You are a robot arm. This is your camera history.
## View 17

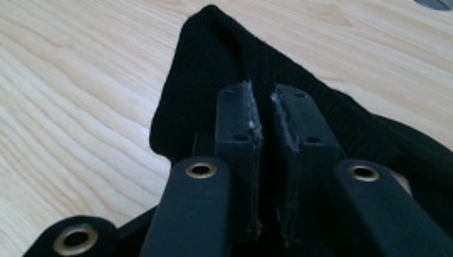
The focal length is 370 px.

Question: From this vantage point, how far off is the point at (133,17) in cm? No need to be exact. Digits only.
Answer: 29

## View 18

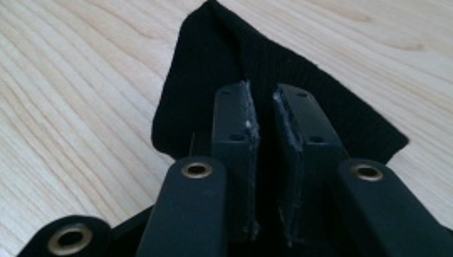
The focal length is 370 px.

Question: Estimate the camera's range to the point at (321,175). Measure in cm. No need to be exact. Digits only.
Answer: 8

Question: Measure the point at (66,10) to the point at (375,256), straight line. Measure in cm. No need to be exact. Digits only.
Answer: 22

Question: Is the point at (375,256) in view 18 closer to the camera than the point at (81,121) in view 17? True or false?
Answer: true

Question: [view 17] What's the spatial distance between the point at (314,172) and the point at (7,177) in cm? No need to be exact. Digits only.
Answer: 19

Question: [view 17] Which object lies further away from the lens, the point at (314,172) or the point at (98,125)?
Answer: point at (98,125)

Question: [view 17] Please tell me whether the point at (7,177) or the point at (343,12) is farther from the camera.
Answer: point at (343,12)

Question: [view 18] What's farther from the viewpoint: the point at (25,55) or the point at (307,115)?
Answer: point at (25,55)

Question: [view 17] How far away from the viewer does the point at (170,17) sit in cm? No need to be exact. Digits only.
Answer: 29

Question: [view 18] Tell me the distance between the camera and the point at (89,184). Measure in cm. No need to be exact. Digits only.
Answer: 16

